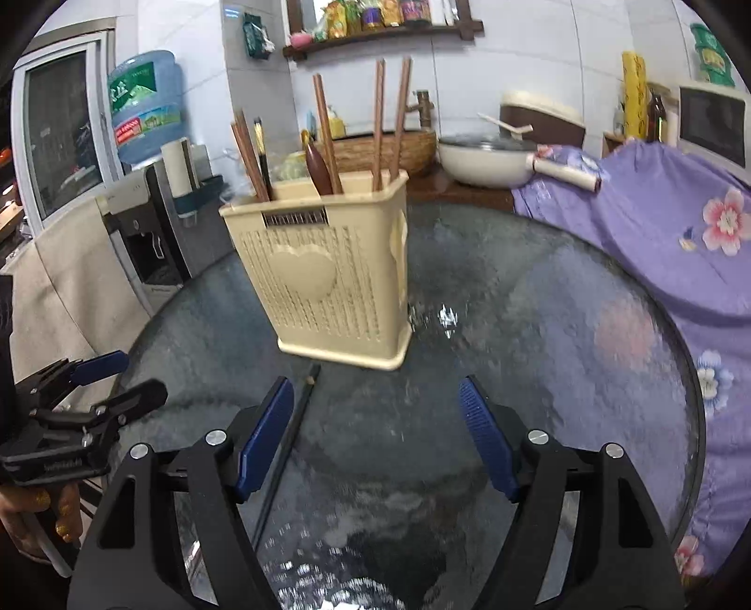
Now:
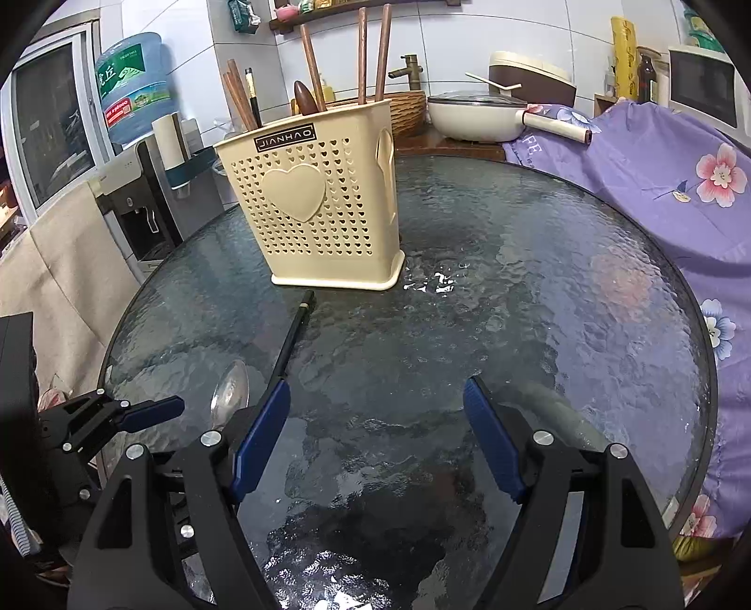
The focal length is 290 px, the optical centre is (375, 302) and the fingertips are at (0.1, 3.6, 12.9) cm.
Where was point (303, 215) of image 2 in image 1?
[312, 295]
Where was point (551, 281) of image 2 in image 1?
[555, 340]
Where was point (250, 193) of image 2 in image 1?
[258, 265]
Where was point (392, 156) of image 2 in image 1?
[405, 234]
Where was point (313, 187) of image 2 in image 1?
[324, 271]
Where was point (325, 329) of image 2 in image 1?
[332, 402]
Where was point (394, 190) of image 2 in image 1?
[405, 266]
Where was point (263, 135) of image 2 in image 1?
[271, 212]
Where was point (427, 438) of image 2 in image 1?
[427, 497]
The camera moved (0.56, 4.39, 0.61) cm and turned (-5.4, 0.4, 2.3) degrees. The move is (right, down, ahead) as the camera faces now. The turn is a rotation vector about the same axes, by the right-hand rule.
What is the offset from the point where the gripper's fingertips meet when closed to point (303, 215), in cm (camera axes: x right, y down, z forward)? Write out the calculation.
In image 1: (312, 295)
Lens distortion: too large to triangulate
Depth ~ 21.9 cm
Right of the camera ~ -5.7 cm
Down from the camera ~ -7.0 cm
Offset = (right, down, depth) - fingertips = (-5.7, -7.0, 21.9) - (0.1, 3.6, 12.9) = (-5.8, -10.6, 9.0) cm
Is that point where the fingertips would close? no
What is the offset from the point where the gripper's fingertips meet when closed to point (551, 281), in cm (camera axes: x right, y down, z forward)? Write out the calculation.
In image 1: (555, 340)
Lens distortion: too large to triangulate
Depth ~ 23.4 cm
Right of the camera ~ 16.5 cm
Down from the camera ~ -2.0 cm
Offset = (right, down, depth) - fingertips = (16.5, -2.0, 23.4) - (0.1, 3.6, 12.9) = (16.4, -5.6, 10.5) cm
Is that point where the fingertips would close? no
